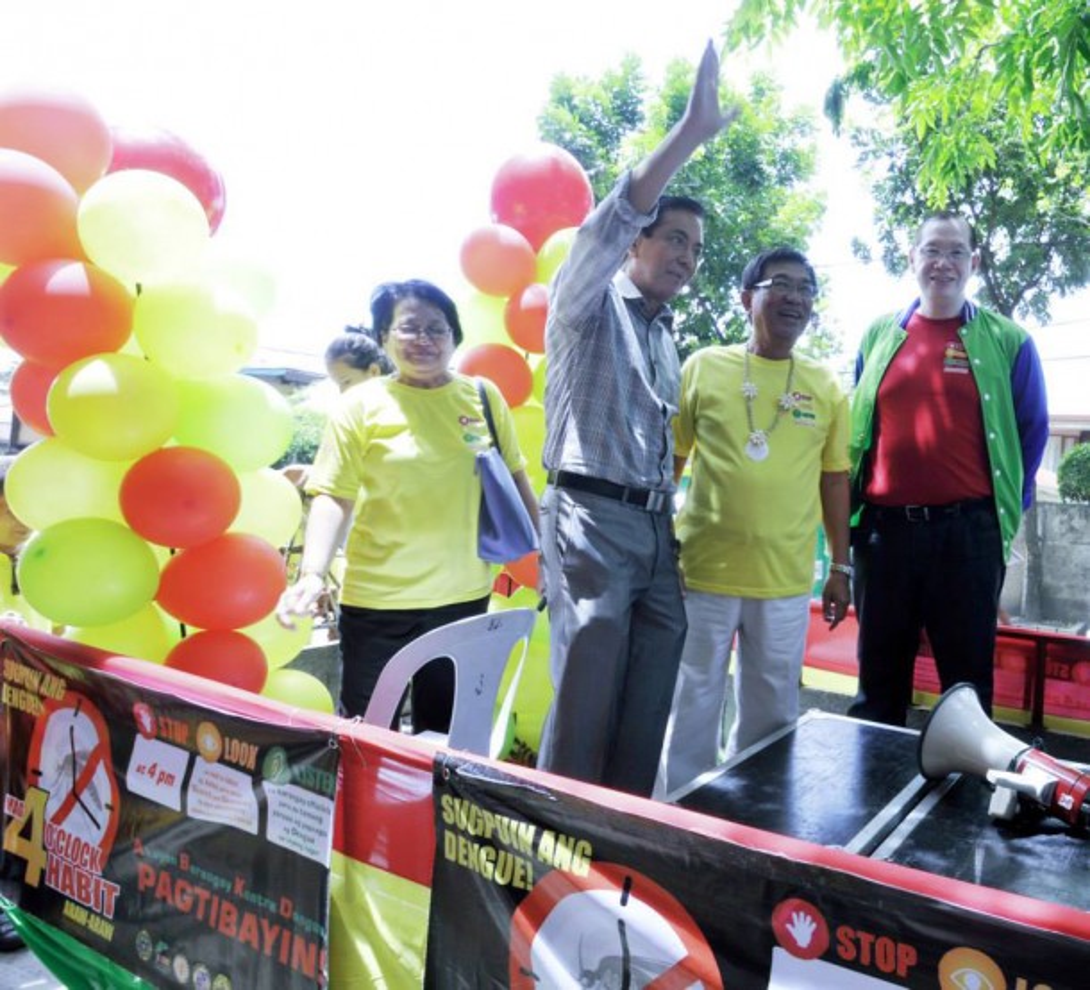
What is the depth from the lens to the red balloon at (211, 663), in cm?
295.5
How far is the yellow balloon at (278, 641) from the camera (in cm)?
329.1
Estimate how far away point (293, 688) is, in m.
3.240
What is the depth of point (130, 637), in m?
2.936
